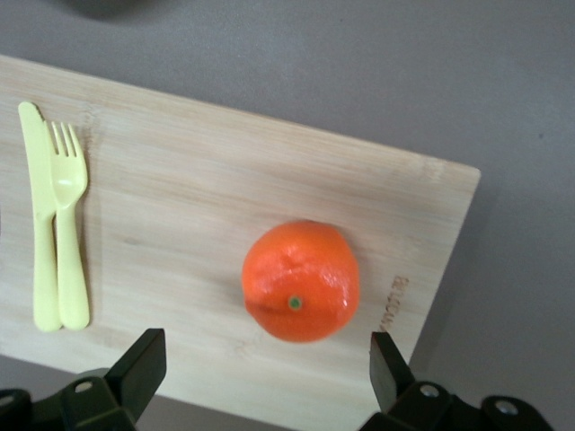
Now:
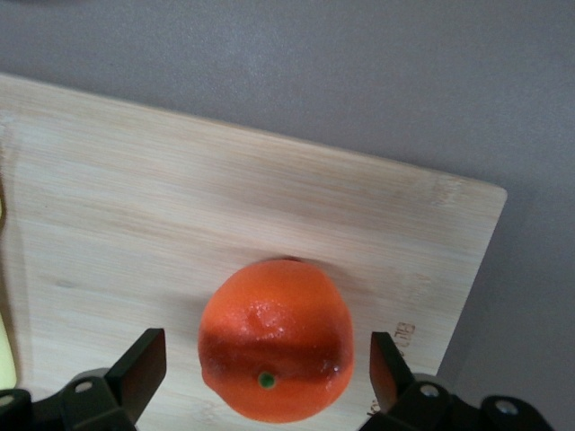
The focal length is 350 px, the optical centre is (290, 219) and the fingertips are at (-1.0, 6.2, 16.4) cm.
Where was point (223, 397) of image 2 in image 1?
[259, 320]
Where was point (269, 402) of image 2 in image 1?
[296, 321]
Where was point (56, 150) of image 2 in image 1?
[131, 135]
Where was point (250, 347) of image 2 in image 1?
[283, 278]
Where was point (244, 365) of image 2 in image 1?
[278, 291]
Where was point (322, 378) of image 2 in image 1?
[335, 305]
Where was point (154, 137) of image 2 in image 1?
[208, 126]
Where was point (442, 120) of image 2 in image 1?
[431, 116]
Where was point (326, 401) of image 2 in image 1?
[337, 325]
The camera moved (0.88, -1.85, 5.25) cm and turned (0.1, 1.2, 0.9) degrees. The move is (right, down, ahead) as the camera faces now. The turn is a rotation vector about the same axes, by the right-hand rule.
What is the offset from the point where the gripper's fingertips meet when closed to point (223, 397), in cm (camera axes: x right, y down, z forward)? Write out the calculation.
Same point in image 1: (259, 320)
Lens distortion: small
Corrected for the turn = (259, 320) rotated by (-0.1, -1.2, -0.9) degrees = (253, 321)
Parallax in y = 321 − 397 = -76 px
Pixels from centre = 321 − 219 = 102 px
Depth = (focal length × move down − pixels from centre × move ahead) ÷ parallax = (350 × (-1.85) − 102 × 5.25) ÷ (-76) = (-647.5 − 535.5) ÷ (-76) = -1183 ÷ (-76) = 15.6 cm
Right of the camera = (x − centre x) × depth ÷ focal length = (223 − 290) × 15.6 ÷ 350 = -3.0 cm
Down from the camera = (y − centre y) × depth ÷ focal length = (397 − 219) × 15.6 ÷ 350 = 7.9 cm
Offset = (right, down, depth) − fingertips = (-3.0, 7.9, 15.6) − (-1.0, 6.2, 16.4) = (-2.0, 1.7, -0.8) cm
Between the fingers? maybe
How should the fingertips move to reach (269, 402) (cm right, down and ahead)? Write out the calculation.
Same point in image 1: (296, 321)
Lens distortion: small
Corrected for the turn = (296, 321) rotated by (-0.1, -1.2, -0.9) degrees = (290, 322)
Parallax in y = 322 − 402 = -80 px
Pixels from centre = 322 − 219 = 103 px
Depth = (focal length × move down − pixels from centre × move ahead) ÷ parallax = (350 × (-1.85) − 103 × 5.25) ÷ (-80) = (-647.5 − 540.75) ÷ (-80) = -1188.25 ÷ (-80) = 14.9 cm
Right of the camera = (x − centre x) × depth ÷ focal length = (269 − 290) × 14.9 ÷ 350 = -0.9 cm
Down from the camera = (y − centre y) × depth ÷ focal length = (402 − 219) × 14.9 ÷ 350 = 7.8 cm
Offset = (right, down, depth) − fingertips = (-0.9, 7.8, 14.9) − (-1.0, 6.2, 16.4) = (0.1, 1.6, -1.5) cm
Between the fingers? maybe
